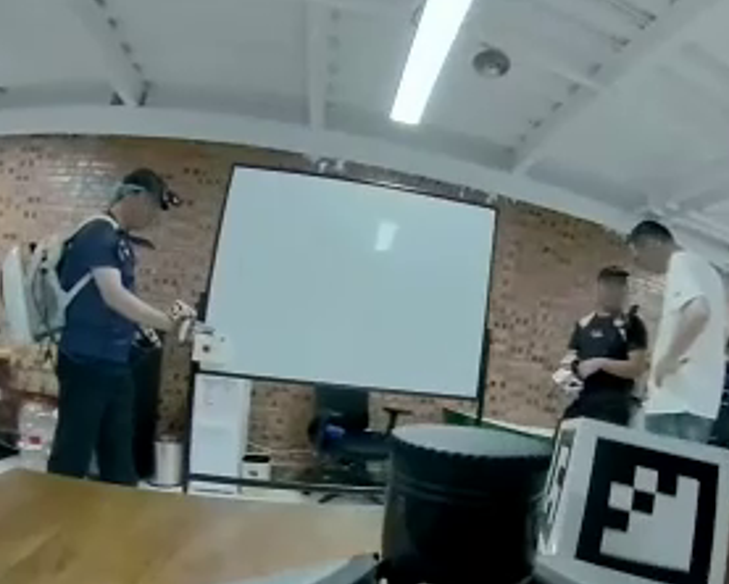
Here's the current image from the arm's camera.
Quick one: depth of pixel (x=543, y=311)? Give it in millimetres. The camera is 3326 millimetres from pixel (x=543, y=311).
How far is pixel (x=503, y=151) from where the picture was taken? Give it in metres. It's roughly 3.549 metres from the lens.
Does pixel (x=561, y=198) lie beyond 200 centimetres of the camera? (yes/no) Yes.
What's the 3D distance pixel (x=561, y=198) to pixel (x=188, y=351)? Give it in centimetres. Approximately 349.1 centimetres.
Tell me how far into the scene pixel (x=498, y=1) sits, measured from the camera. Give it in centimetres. Around 200.9 centimetres.
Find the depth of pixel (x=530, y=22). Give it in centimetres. Roughly 209.2 centimetres.
